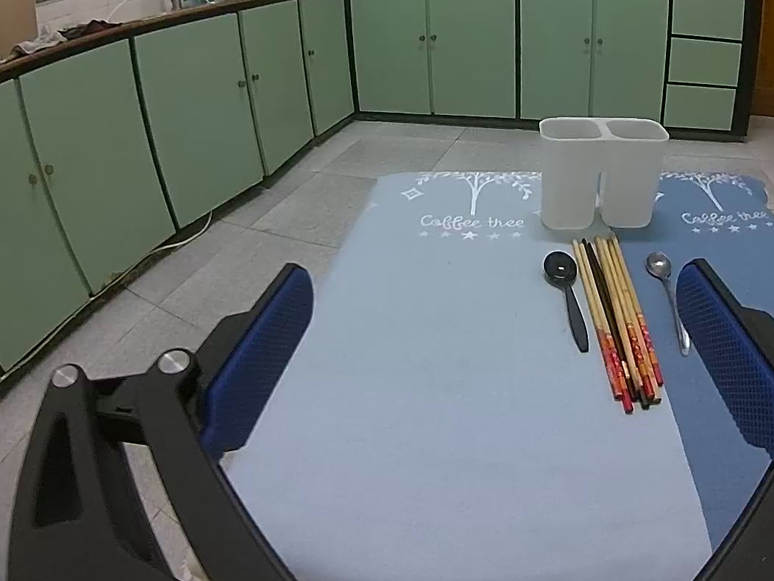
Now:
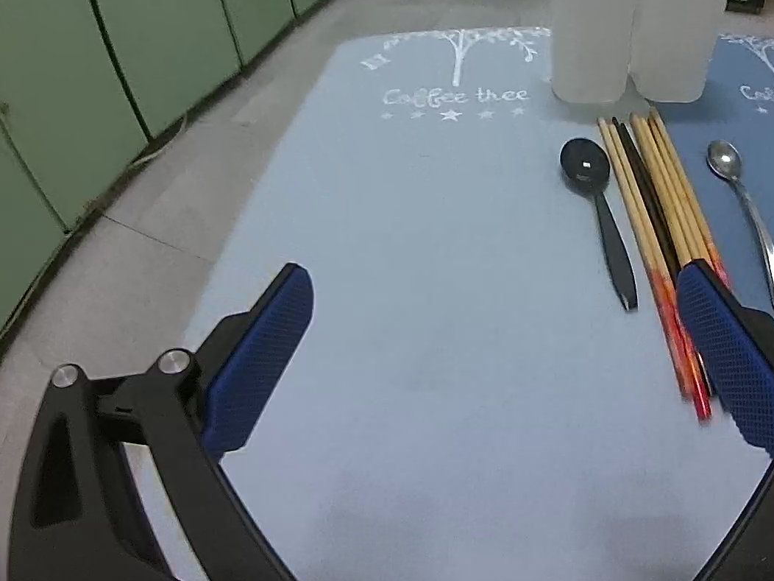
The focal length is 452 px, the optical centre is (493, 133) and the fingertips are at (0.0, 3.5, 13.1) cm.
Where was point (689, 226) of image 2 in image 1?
[627, 307]
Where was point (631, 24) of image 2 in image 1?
[597, 175]
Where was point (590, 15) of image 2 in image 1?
[568, 170]
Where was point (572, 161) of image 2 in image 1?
[552, 266]
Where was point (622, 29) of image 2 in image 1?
[588, 179]
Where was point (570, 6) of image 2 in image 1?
[554, 164]
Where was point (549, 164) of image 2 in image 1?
[535, 269]
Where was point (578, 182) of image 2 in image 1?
[555, 279]
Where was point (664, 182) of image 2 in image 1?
[612, 280]
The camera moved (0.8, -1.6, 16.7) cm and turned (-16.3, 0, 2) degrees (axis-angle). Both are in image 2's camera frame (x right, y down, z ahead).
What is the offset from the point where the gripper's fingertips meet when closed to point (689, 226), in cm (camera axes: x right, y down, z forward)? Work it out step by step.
In image 1: (627, 307)
Lens distortion: significant, but it mostly cancels in the depth
With the camera's turn undone = (627, 307) rotated by (16.3, 0, -2) degrees = (622, 166)
Parallax in x = 622 - 689 = -67 px
Pixels from centre = 622 - 493 = 129 px
Depth = (focal length * move right - pixels from centre * move ahead) / parallax = (452 * 0.8 - 129 * 16.7) / (-67) = (361.6 - 2154.3) / (-67) = -1792.7 / (-67) = 26.8 cm
Right of the camera ~ 12.6 cm
Down from the camera ~ 5.9 cm
From the fingertips = (right, down, depth) - fingertips = (12.6, 5.9, 26.8) - (0.0, 3.5, 13.1) = (12.6, 2.4, 13.7) cm
Would closing now pinch that exact spot? no
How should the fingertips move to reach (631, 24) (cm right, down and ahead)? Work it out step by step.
In image 1: (597, 175)
Lens distortion: too large to triangulate
Estimated depth ~ 34.1 cm
Right of the camera ~ 11.0 cm
Down from the camera ~ -8.7 cm
From the fingertips = (right, down, depth) - fingertips = (11.0, -8.7, 34.1) - (0.0, 3.5, 13.1) = (11.0, -12.2, 21.0) cm
Would closing now pinch that exact spot? no
